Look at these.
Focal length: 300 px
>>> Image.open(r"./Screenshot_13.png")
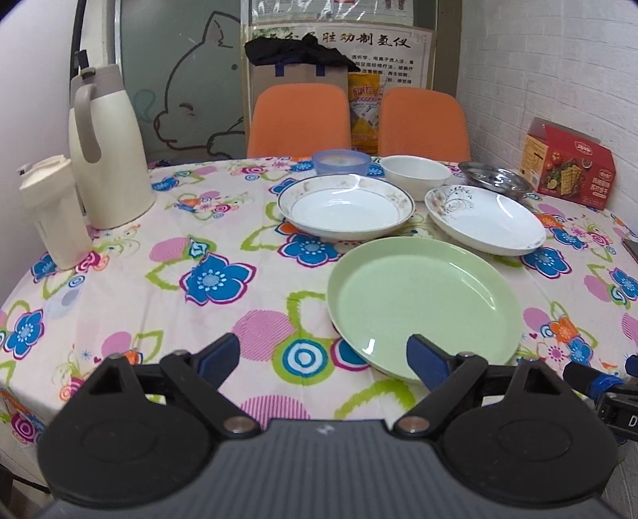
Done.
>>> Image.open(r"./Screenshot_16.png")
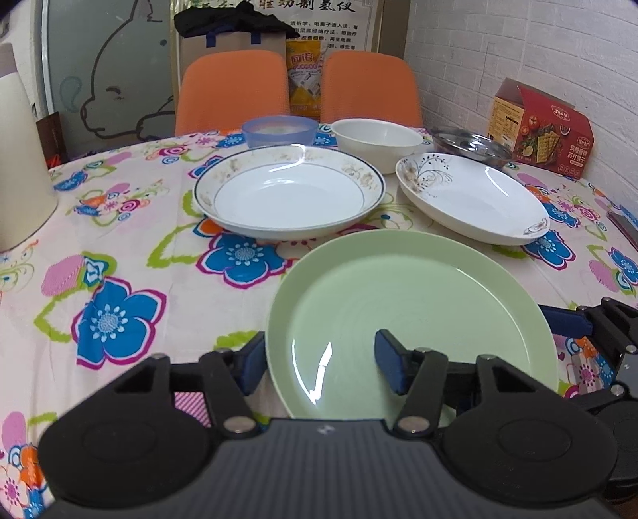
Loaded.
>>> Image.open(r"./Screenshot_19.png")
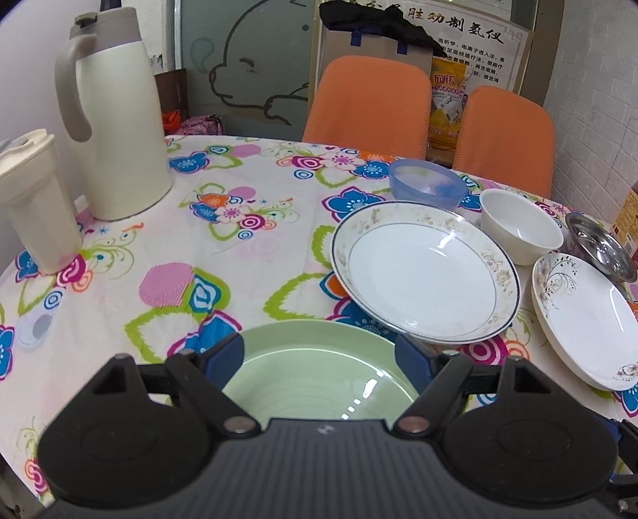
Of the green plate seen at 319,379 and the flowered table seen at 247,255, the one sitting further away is the flowered table.
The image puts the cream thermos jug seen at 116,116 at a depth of 0.224 meters.
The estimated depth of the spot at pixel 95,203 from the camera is 0.278 meters.
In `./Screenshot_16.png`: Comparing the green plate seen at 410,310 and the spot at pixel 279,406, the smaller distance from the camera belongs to the spot at pixel 279,406.
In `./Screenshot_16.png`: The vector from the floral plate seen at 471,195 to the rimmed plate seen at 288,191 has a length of 0.220 meters.
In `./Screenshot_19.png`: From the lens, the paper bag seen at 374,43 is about 0.873 meters away.
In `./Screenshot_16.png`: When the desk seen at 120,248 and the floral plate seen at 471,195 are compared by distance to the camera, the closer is the desk.
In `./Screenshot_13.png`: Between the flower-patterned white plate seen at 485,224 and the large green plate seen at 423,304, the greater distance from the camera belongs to the flower-patterned white plate.
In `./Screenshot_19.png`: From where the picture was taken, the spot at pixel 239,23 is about 1.043 meters away.
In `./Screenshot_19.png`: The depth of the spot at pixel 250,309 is 0.228 meters.
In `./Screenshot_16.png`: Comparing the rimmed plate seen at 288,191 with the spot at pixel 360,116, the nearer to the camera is the rimmed plate seen at 288,191.
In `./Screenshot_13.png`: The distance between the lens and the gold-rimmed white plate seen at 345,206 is 0.418 meters.
